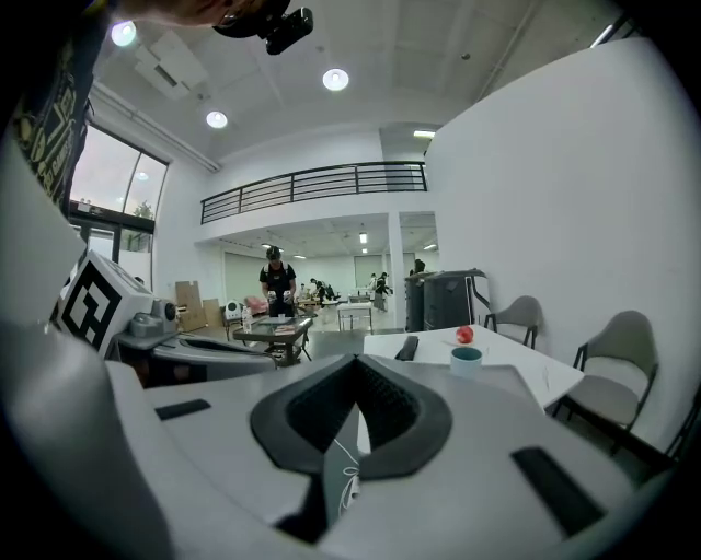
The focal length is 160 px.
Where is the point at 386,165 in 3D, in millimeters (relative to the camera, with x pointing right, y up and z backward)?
(696, 2479, -3297)

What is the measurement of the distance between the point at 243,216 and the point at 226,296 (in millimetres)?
2783

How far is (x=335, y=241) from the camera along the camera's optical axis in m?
5.452

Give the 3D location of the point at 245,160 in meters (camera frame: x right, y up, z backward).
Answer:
(-2.968, 3.148, -3.480)

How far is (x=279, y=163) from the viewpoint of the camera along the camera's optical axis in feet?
11.245

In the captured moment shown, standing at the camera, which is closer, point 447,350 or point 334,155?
point 447,350

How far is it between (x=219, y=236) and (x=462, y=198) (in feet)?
16.697

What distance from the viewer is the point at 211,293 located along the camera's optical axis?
3929 millimetres

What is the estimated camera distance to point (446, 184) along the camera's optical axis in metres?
2.373

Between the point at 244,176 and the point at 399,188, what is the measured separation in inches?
154.21

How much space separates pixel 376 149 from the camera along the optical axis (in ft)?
10.968

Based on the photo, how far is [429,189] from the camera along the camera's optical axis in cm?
306.6

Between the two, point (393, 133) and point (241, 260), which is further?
point (241, 260)

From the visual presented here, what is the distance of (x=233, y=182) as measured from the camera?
3511 millimetres

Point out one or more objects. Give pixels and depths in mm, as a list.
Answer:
- cup (466, 354): 362 mm

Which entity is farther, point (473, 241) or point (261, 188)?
point (261, 188)

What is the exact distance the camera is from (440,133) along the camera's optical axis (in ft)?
6.984

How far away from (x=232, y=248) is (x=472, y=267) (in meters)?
6.337
